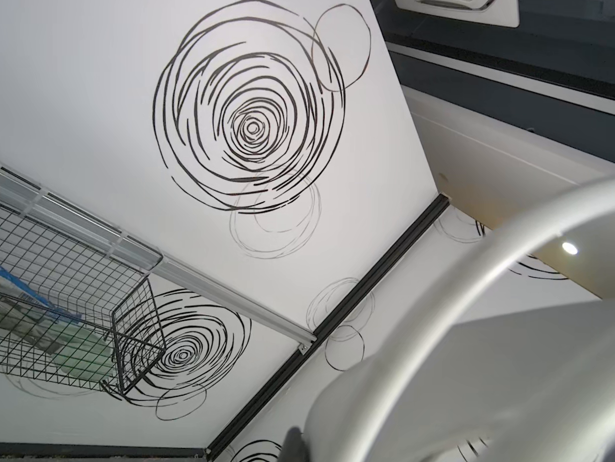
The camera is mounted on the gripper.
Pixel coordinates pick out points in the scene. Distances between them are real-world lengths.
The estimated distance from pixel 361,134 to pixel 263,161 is 0.213m.
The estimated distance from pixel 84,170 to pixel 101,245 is 0.100m.
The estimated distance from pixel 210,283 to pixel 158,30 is 0.393m.
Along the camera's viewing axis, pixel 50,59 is 0.400m out.
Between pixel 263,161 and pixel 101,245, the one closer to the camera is pixel 101,245.
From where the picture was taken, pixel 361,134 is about 0.679m away.
